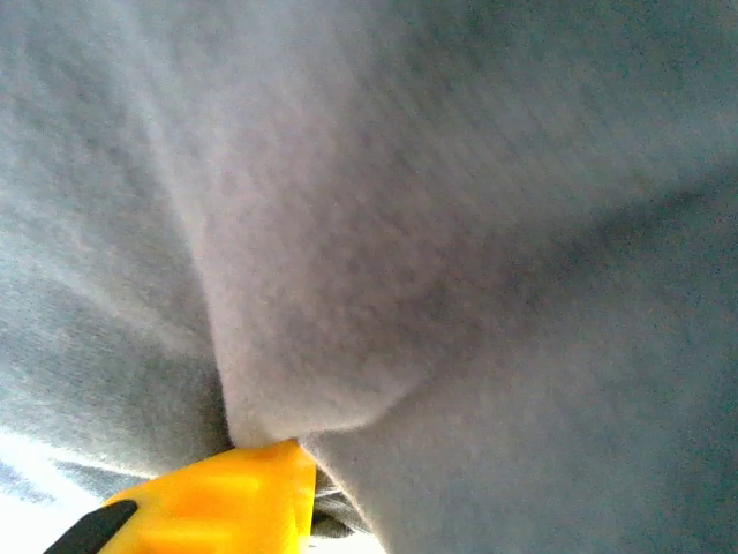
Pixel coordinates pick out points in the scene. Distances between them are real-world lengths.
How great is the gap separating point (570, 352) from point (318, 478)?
0.06 m

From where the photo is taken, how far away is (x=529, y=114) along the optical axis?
0.191ft

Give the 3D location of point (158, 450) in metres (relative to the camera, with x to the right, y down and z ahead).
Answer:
(-0.043, 0.036, 0.093)

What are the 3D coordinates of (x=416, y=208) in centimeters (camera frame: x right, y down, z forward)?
(0.8, -1.0, 6.5)

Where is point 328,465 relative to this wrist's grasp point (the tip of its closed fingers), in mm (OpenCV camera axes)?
(-8, 0, -7)

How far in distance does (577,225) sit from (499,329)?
0.02 meters

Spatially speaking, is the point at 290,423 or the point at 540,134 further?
the point at 290,423

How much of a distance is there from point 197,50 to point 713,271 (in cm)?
7.4

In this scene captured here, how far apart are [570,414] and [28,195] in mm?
87

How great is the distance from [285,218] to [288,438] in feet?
0.14

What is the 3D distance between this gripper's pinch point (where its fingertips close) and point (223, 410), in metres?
0.03

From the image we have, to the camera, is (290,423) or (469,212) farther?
(290,423)

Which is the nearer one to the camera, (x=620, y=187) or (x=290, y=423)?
(x=620, y=187)

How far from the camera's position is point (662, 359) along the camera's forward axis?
0.07 m

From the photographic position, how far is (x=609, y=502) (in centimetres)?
6.2

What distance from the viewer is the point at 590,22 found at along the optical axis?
0.167 feet

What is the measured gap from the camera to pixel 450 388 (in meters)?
0.08

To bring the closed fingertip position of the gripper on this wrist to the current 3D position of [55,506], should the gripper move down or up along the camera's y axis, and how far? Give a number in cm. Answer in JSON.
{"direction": "down", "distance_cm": 2.3}

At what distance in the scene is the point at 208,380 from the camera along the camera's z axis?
0.299 ft

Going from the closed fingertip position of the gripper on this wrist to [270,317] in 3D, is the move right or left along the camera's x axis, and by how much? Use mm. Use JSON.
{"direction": "left", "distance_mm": 17}

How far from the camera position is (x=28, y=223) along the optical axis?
0.07 metres

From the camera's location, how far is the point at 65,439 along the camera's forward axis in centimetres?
9.1

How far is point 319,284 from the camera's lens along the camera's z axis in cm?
7.1

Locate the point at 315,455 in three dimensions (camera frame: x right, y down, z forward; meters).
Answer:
(-0.009, 0.034, 0.087)

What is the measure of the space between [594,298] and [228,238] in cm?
5.6
